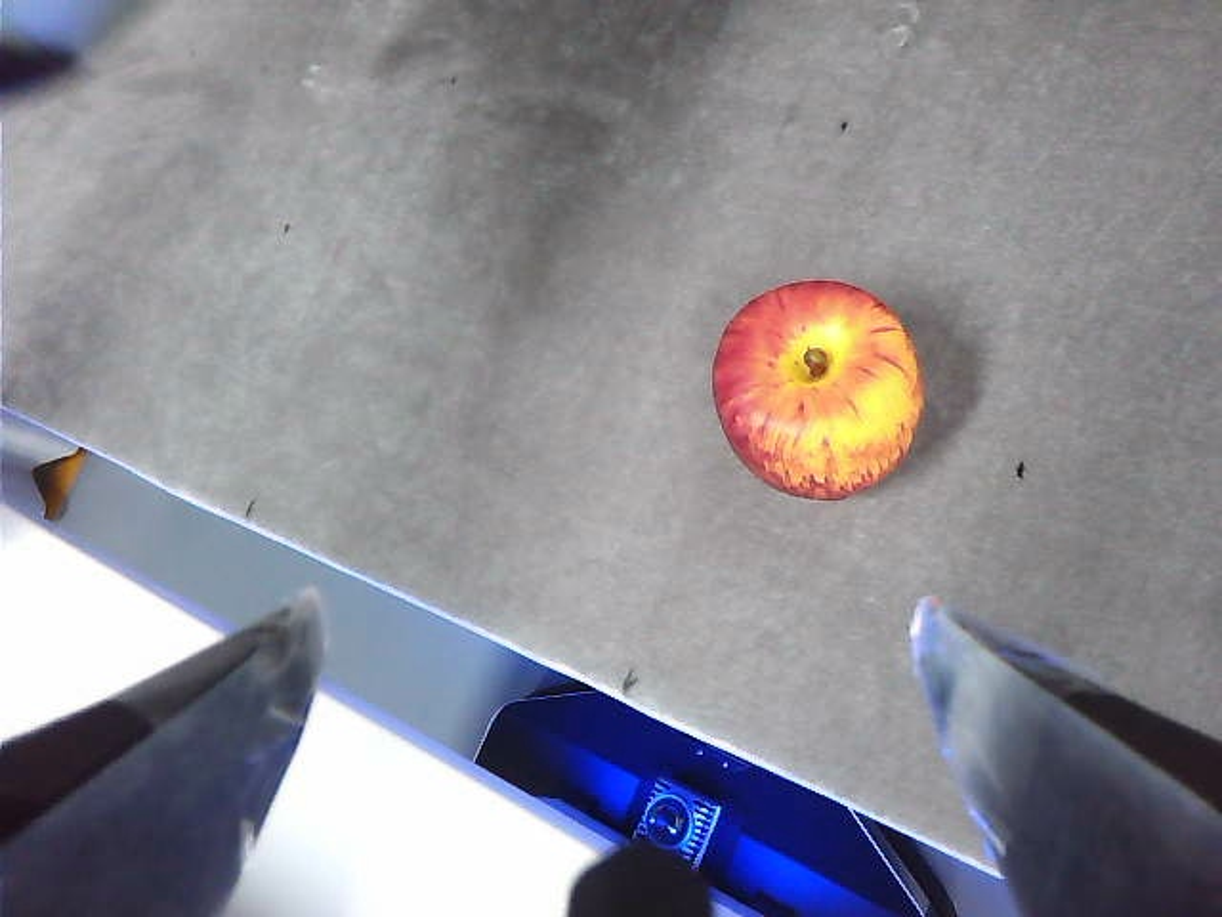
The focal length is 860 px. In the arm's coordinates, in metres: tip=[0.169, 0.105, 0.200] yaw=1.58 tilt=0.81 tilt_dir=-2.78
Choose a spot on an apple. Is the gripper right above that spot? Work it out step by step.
Apple: at (816, 371)
Spot straight below the gripper: (809, 720)
Gap right in the image ≈ 0.019 m
Gap up in the image ≈ 0.105 m
Image right, in the arm's axes = (cos(yaw), sin(yaw)) = (cos(1.58), sin(1.58)) = (-0.009, 1.000)
Image up, in the arm's axes = (-sin(yaw), cos(yaw)) = (-1.000, -0.009)
Move = gap right × image right + gap up × image up = 0.019 × (-0.009, 1.000) + 0.105 × (-1.000, -0.009) = (-0.105, 0.018) m
Goal = tip + move = (0.169, 0.105) + (-0.105, 0.018) = (0.064, 0.123) m
Distance to move = √((-0.105)² + 0.018²) = 0.107 m
Lined up (within 0.02 m)? 0.107 ≥ 0.02, so no
